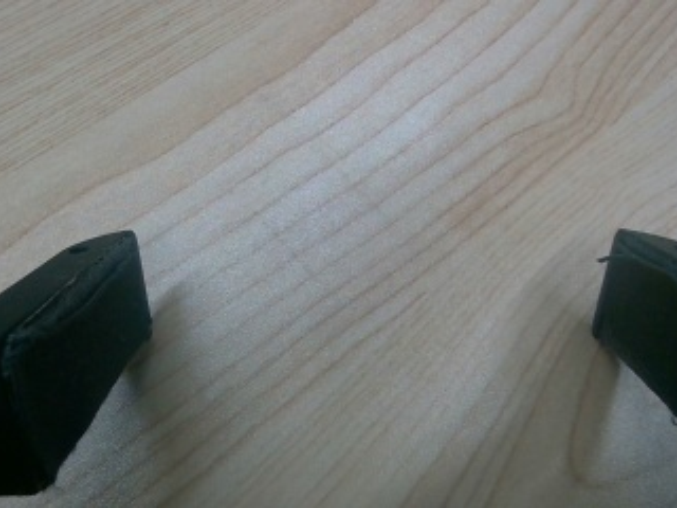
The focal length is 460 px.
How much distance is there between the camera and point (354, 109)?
11.7 cm

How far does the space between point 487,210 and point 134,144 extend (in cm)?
8.7

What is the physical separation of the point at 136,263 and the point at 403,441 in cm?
5.9

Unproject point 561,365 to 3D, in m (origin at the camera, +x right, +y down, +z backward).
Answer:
(0.046, 0.023, -0.093)

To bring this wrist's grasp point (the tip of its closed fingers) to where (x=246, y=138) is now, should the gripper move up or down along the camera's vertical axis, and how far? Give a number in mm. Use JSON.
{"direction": "up", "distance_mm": 31}

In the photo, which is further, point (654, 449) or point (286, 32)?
point (286, 32)

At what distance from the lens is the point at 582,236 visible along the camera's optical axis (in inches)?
4.11

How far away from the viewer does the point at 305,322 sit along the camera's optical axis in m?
0.096

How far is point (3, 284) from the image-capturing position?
9.9 cm

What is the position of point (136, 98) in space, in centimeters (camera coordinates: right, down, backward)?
(-5.2, -4.0, -11.8)

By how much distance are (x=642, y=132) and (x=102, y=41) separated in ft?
0.475

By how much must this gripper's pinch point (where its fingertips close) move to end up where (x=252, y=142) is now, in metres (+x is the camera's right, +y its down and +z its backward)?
(-0.031, -0.029, -0.002)

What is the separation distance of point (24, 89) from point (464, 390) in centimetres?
13.2

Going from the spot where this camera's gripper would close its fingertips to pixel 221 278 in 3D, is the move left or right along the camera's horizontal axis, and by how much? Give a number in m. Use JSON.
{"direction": "left", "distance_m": 0.035}

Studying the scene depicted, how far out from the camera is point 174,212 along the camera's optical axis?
106 millimetres

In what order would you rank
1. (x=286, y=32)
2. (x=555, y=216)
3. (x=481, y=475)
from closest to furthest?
(x=481, y=475) → (x=555, y=216) → (x=286, y=32)

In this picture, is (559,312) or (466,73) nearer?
(559,312)

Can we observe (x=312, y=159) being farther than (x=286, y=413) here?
Yes

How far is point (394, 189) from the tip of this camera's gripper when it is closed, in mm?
18

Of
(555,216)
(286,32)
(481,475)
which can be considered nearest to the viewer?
(481,475)

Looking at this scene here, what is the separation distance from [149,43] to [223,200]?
55mm

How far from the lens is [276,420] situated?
8.9 centimetres

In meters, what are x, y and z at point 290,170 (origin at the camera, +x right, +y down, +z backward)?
(-0.011, -0.020, -0.110)

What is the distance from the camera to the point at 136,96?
4.67 inches

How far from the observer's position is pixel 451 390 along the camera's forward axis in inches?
3.61

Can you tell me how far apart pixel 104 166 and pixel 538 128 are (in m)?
0.108

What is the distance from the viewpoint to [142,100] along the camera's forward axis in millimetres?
118
